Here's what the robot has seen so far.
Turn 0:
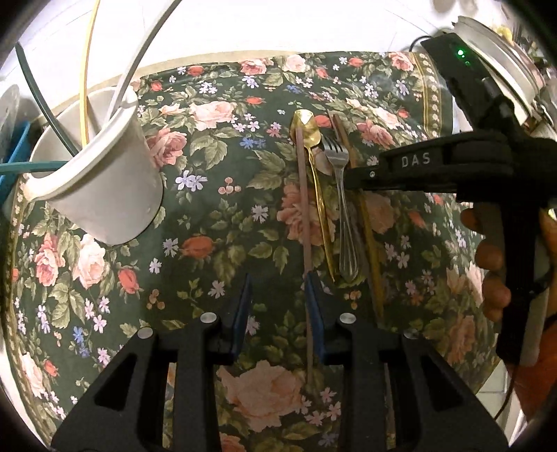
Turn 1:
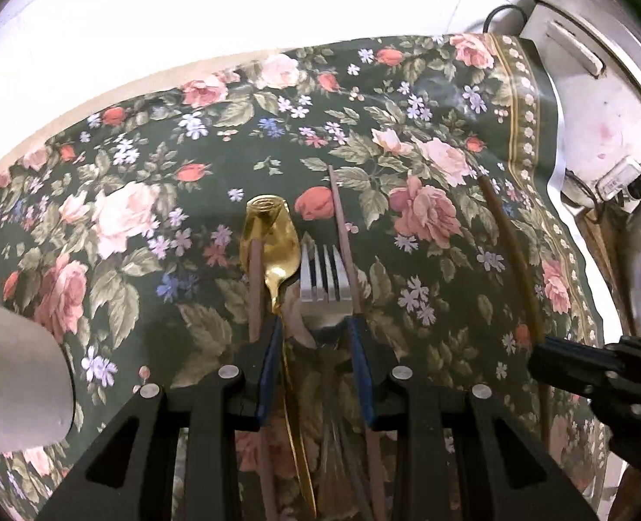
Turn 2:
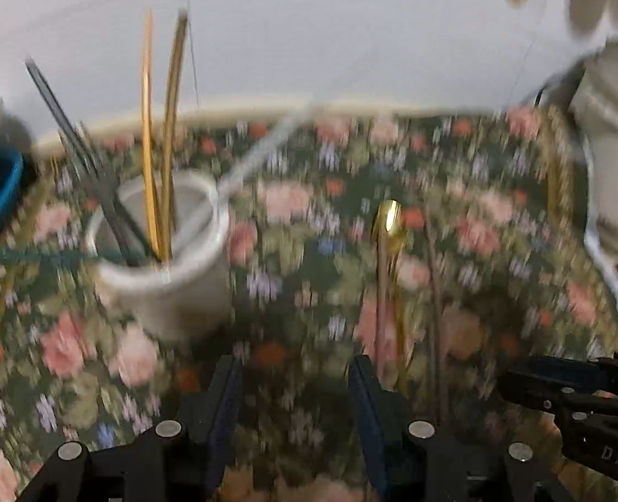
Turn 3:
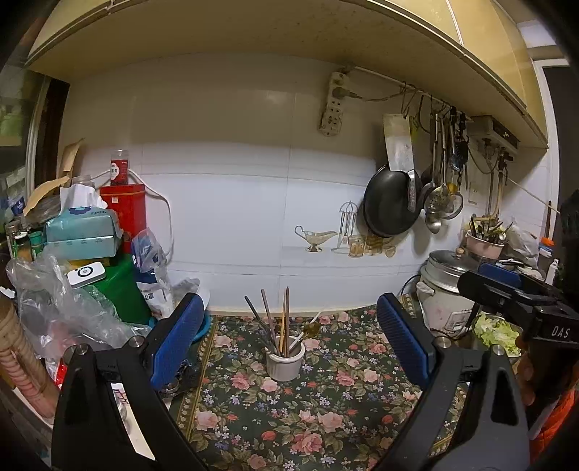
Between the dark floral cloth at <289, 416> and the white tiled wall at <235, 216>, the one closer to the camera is the dark floral cloth.
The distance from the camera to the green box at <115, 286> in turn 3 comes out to 14.5 in.
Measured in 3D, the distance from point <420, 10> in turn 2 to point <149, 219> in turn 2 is 14.4 in.
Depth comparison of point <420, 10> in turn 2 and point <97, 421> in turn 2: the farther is point <420, 10> in turn 2.
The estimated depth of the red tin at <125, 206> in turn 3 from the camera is 18.6 in.
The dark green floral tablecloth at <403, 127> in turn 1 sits 8.5 in from the camera.
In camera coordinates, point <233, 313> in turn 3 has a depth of 26.9 in.
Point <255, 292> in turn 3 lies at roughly 27.1 in from the camera.
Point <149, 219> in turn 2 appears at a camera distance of 8.3 in.
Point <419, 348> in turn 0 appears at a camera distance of 2.1 in.
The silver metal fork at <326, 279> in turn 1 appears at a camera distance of 5.7 in.
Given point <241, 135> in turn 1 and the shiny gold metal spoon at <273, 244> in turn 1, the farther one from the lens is point <241, 135> in turn 1.
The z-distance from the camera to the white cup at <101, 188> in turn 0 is 3.4 in.
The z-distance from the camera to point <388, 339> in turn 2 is 10.1 in.
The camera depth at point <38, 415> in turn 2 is 7.1 in.
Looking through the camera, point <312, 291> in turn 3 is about 28.3 in away.
